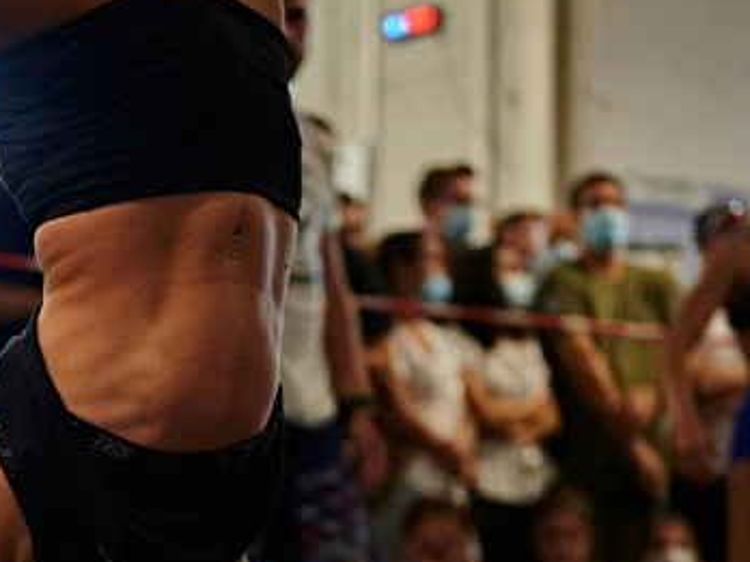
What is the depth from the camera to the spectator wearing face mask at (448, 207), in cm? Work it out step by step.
Opposite edges: (447, 165), (450, 265)
Actual size parallel to the image plane ≈ 35.1 cm
Size in the image = √((450 − 447)² + (265 − 165)²) = 100 px
Focal length ≈ 2060 px
Distance = focal length × actual size / size in the image = 2060 × 35.1 / 100 = 723.1 cm
